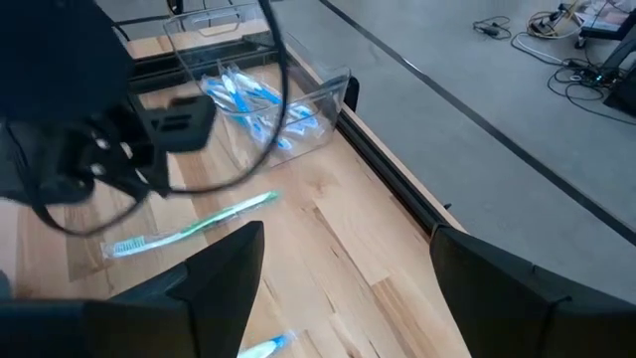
How far apart sideways are the gripper tips and the green toothbrush @ (144, 243), and in what direction?
[A] right: 19.9 centimeters
[B] left: 19.9 centimeters
[B] left: 19.9 centimeters
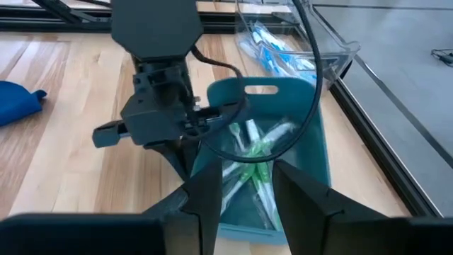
How far apart sideways are the gripper tips and the dark blue cloth @ (19, 102), and in what direction?
[A] left: 30.3 centimeters
[B] right: 30.3 centimeters
[A] left: 30.3 centimeters
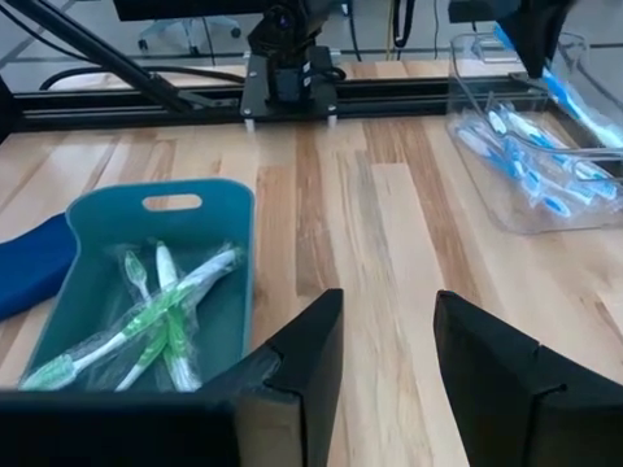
How far apart sideways are the gripper tips and the dark blue cloth @ (0, 278), and in what direction?
[A] left: 31.1 centimeters
[B] right: 31.1 centimeters
[A] left: 31.1 centimeters
